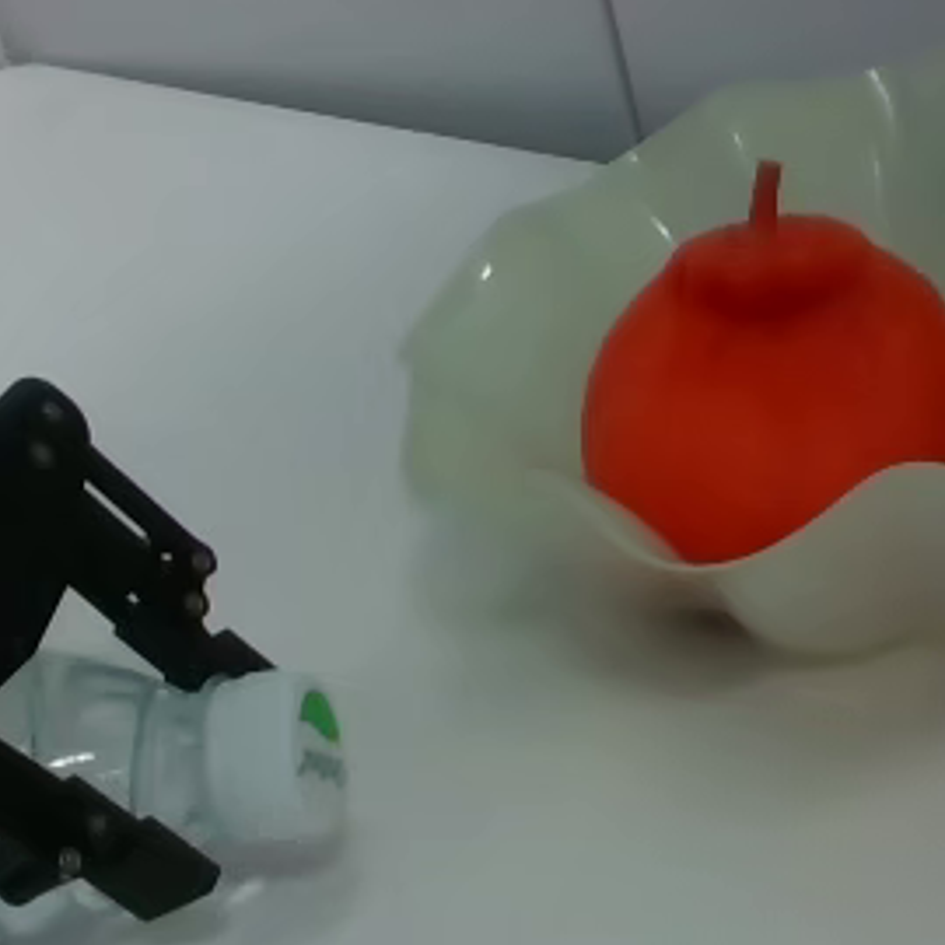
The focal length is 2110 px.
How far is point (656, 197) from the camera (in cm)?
52.1
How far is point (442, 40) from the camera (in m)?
0.736
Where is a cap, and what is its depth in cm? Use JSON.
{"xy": [278, 775], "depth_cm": 38.9}
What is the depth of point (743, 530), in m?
0.416
